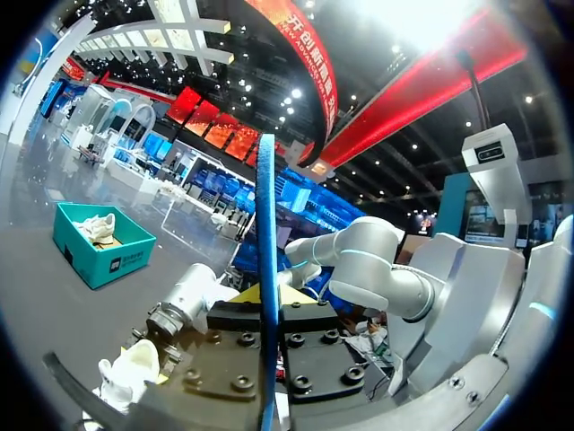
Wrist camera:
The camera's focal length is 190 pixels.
Between point (323, 83) and point (197, 137), which is nearer the lens? point (323, 83)
which of point (299, 125) and point (366, 196) does the camera see from farther away point (366, 196)
So how far is point (323, 83) from point (295, 58)? A rough figure will do. 0.9 m
How far away from the viewer does point (173, 179) sit? A rough figure will do. 5.8 m
Is it more than 0.04 m from the camera to point (220, 317)? Answer yes or no. yes
How far off is point (295, 58) from whoever took this picture? A rough figure will do. 3.2 m
If you measured straight from point (173, 179) to point (197, 137) with a ruler, what would you get? A rough figure will do. 1.9 m
dist point (299, 125) to point (220, 317)? A rough figure will do. 6.8 m
